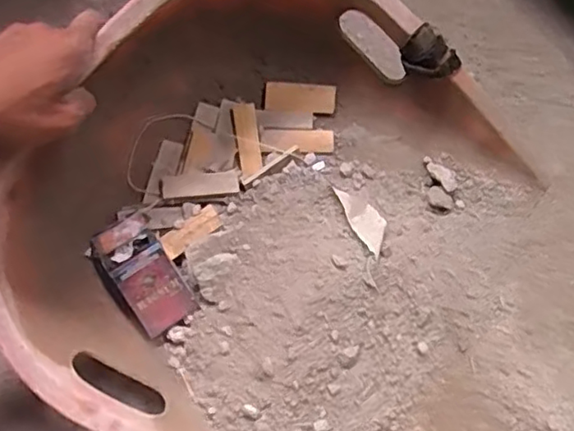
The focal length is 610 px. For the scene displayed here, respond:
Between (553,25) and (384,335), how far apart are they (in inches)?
15.34

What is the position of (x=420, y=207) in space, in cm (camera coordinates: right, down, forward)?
(12.6, -0.8, 57.1)

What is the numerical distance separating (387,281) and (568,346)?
0.171 meters

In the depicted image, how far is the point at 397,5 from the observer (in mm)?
531

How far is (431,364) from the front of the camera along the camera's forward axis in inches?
20.73

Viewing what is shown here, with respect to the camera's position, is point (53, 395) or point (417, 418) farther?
point (417, 418)

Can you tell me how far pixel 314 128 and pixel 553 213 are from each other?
242 mm

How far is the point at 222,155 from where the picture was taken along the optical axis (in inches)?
23.04

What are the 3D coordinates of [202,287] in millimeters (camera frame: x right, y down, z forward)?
(-74, 63, 539)

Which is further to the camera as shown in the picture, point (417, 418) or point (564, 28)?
point (564, 28)

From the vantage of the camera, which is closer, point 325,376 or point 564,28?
point 325,376

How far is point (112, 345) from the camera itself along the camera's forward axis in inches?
20.83

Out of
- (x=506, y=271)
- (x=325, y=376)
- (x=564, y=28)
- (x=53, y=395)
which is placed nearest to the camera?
(x=53, y=395)

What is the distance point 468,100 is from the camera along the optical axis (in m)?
0.575

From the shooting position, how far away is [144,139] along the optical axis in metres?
0.576

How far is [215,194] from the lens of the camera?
0.579 meters

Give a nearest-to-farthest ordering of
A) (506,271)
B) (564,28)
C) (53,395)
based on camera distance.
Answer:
(53,395)
(506,271)
(564,28)

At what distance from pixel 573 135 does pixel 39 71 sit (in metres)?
0.493

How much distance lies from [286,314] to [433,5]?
40.1cm

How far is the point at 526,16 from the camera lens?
0.651 meters

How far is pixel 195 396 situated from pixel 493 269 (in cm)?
28.6

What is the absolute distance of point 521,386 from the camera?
51.4cm

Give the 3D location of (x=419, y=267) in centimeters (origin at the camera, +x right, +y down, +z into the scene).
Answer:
(11.6, 4.5, 53.5)
